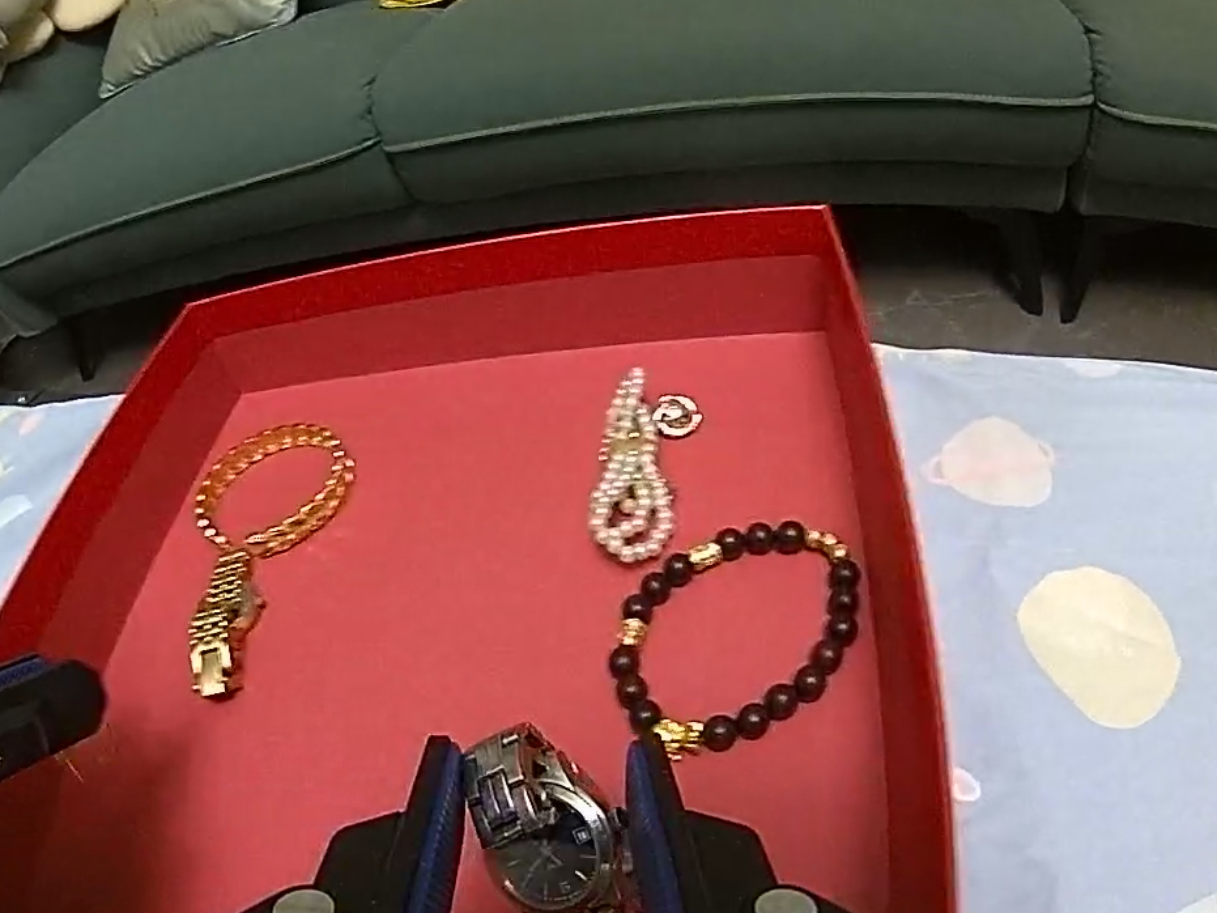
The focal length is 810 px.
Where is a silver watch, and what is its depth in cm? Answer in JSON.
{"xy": [552, 844], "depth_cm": 12.0}
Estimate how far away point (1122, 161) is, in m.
0.546
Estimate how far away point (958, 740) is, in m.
0.162
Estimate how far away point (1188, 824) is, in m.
0.130
